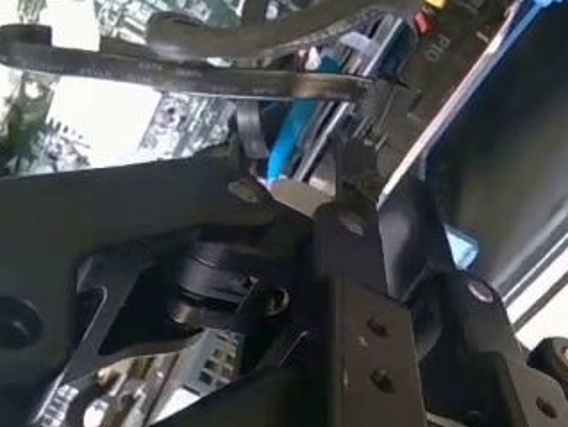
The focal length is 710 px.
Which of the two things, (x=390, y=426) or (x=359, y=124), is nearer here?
(x=390, y=426)

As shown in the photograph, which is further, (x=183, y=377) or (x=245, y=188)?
(x=183, y=377)

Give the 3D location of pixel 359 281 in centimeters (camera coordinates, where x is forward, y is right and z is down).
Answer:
(10.7, 1.2, 1.0)

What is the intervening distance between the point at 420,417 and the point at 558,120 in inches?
6.84

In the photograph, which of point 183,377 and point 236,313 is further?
point 183,377

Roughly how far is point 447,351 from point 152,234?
0.049 meters

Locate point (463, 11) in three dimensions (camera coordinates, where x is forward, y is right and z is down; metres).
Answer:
(0.161, 0.042, -0.047)

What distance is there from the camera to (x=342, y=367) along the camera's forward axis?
3.27 inches

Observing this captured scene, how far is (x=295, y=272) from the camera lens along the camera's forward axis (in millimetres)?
116

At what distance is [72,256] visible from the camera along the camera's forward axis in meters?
0.087

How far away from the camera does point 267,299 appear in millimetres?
118

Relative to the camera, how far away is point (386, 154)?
0.627ft

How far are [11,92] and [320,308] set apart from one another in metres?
0.305

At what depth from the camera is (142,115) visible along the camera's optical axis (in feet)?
1.135

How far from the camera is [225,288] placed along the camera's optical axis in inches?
4.55

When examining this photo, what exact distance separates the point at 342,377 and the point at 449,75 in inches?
4.53

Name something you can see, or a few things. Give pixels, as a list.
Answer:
- thin wire connector [350,167]

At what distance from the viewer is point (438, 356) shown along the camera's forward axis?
0.367ft
